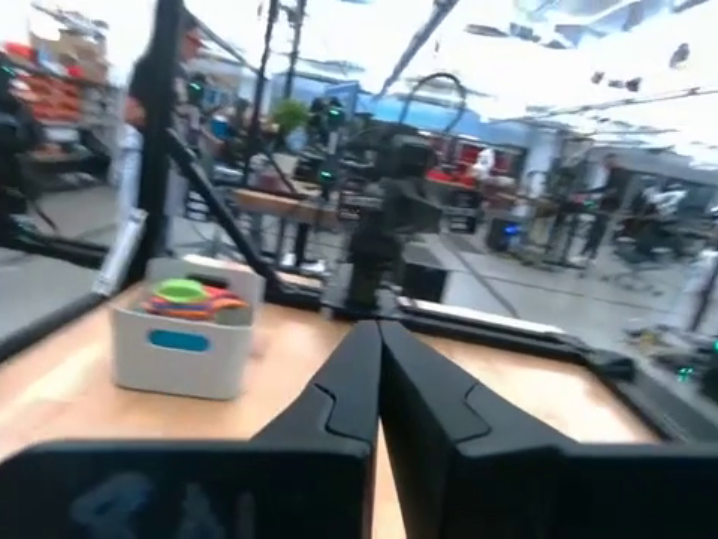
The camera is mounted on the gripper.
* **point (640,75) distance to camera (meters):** 4.68
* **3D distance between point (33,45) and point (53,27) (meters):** 0.23
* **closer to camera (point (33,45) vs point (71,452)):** point (71,452)
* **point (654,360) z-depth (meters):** 3.52
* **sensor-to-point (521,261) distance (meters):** 5.47
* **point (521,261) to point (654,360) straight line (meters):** 2.10
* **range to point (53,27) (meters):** 3.84
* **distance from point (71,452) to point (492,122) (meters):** 5.48
